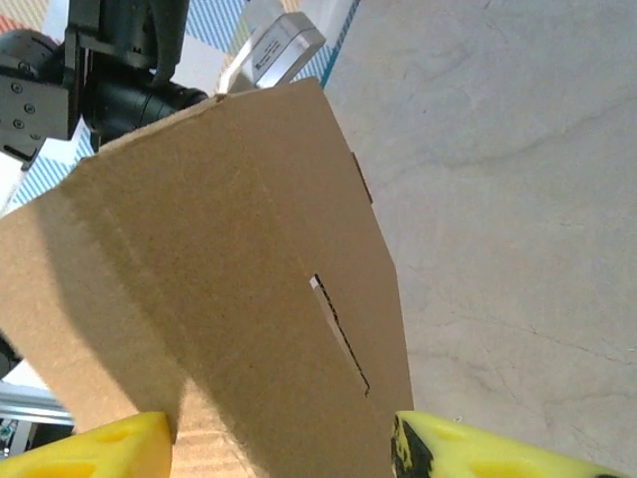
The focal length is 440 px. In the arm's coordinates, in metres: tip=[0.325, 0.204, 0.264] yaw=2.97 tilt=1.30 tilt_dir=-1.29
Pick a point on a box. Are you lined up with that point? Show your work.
Box: at (202, 278)
Spot straight below the gripper: (280, 434)
Error right in the image ~ 0.011 m (as if seen from straight overhead; perspective puts the point's pixel left of the landing spot)
Error up in the image ~ 0.025 m
Image right, in the arm's axes = (cos(yaw), sin(yaw)) = (cos(2.97), sin(2.97)) = (-0.985, 0.171)
Image up, in the arm's axes = (-sin(yaw), cos(yaw)) = (-0.171, -0.985)
Move = error right * image right + error up * image up = 0.011 * (-0.985, 0.171) + 0.025 * (-0.171, -0.985) = (-0.015, -0.023) m
Target = tip + move = (0.325, 0.204) + (-0.015, -0.023) = (0.310, 0.181) m
Distance to move = sqrt((-0.015)**2 + (-0.023)**2) = 0.027 m
Lined up (within 0.02 m)? 0.027 >= 0.02, so no
